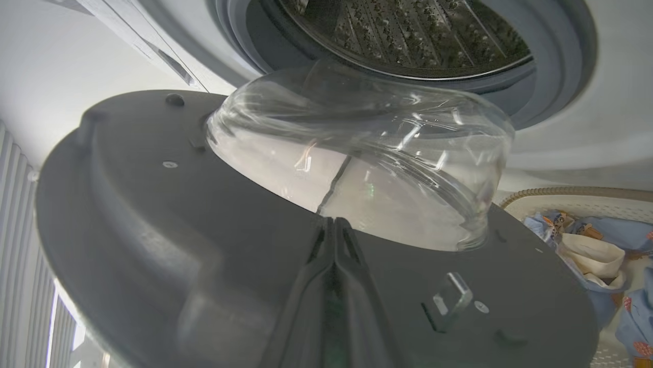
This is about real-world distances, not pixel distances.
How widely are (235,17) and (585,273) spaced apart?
53.2cm

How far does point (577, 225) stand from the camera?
1.220 ft

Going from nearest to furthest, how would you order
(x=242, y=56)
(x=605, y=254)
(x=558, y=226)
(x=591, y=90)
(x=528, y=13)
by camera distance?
(x=528, y=13) → (x=591, y=90) → (x=242, y=56) → (x=605, y=254) → (x=558, y=226)

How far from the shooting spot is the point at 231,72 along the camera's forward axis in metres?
0.356

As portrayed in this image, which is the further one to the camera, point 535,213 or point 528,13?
point 535,213

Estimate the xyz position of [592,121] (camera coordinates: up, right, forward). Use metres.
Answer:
(0.047, 0.209, 0.192)

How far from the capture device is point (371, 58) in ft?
1.280

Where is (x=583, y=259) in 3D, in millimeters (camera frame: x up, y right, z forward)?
(-111, 364, 346)

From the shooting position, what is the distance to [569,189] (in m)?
0.354

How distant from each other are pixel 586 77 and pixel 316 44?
0.298m

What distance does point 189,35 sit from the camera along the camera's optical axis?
0.924 feet

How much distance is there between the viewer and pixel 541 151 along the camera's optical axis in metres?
0.293

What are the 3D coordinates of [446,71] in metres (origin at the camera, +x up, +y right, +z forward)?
(0.156, 0.171, 0.361)

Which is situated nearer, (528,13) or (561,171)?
(528,13)

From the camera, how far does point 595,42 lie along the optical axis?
11.5cm

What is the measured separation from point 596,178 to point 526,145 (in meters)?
0.097

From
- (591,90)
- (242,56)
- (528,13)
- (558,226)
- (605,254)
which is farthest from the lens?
(558,226)

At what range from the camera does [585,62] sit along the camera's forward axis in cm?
13.0

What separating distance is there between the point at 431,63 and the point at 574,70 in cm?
26.7

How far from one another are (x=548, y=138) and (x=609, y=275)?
0.243 m

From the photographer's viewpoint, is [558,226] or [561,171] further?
[558,226]

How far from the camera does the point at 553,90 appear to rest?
6.64 inches

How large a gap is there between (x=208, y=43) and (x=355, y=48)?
0.677 ft
